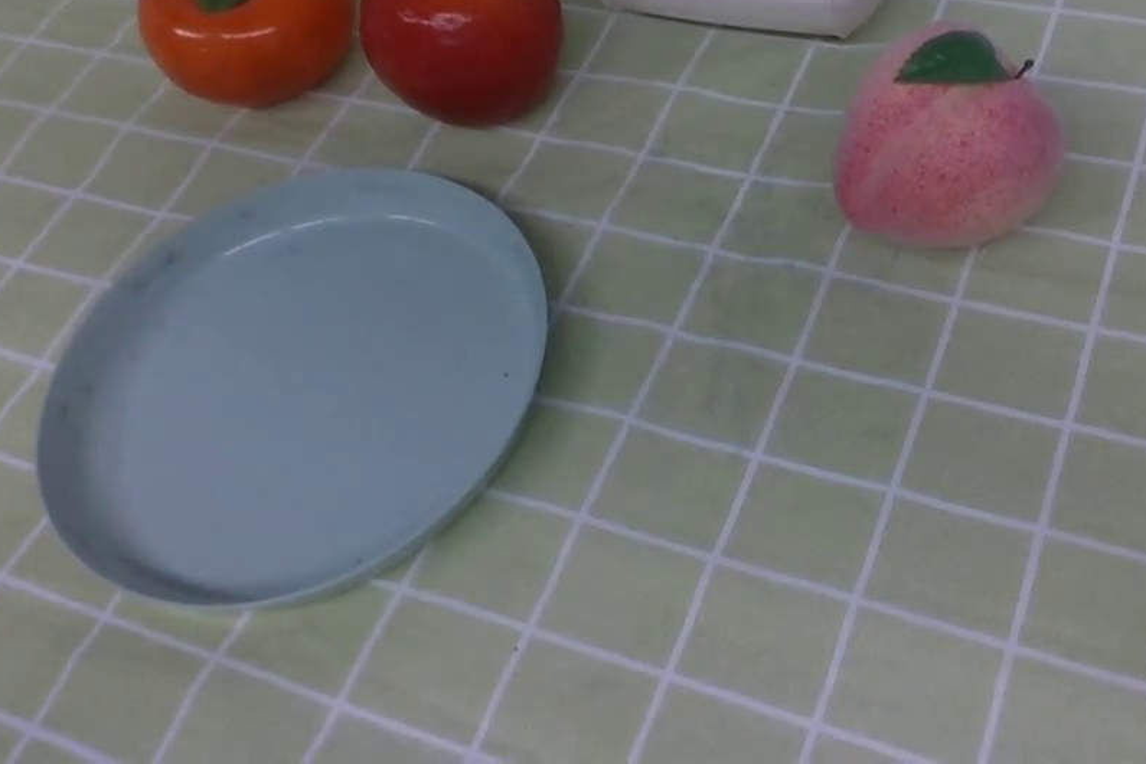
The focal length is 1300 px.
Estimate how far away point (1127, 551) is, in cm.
39.9
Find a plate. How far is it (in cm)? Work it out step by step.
Pixel: (297, 372)
Endpoints: (47, 512), (540, 273)
Span in the image = sqrt((540 - 47)^2 + (512 - 273)^2) = 548 px
Actual span: about 18.8 cm
Distance = focal length * actual span / span in the image = 1300 * 18.8 / 548 = 44.6 cm
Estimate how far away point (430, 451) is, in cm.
46.0
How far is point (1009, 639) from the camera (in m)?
0.389
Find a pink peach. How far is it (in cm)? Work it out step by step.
Pixel: (952, 146)
Endpoints: (864, 231), (1014, 77)
Span in the image = sqrt((1014 - 864)^2 + (231 - 77)^2) = 215 px
Actual span: about 7.4 cm
Distance = focal length * actual span / span in the image = 1300 * 7.4 / 215 = 44.7 cm
